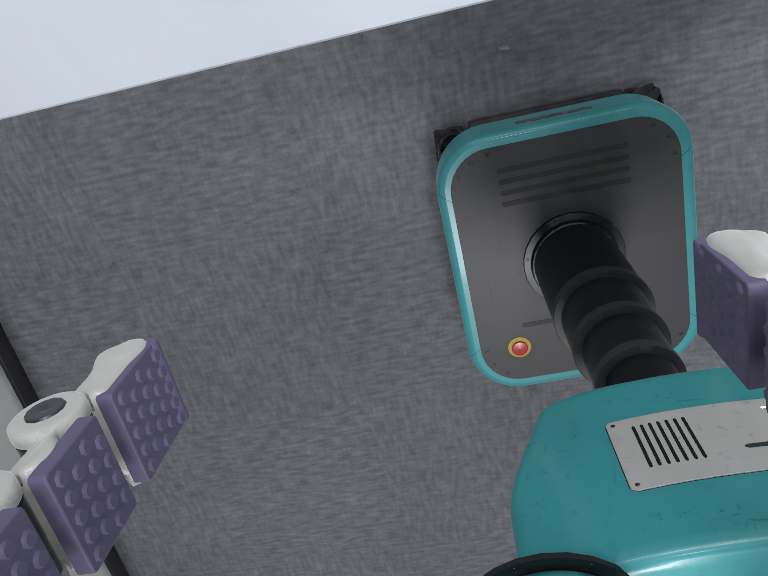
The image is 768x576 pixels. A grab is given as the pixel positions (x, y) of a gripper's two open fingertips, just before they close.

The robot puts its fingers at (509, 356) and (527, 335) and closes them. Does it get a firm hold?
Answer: Yes

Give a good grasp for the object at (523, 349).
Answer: [[506, 350], [533, 343]]

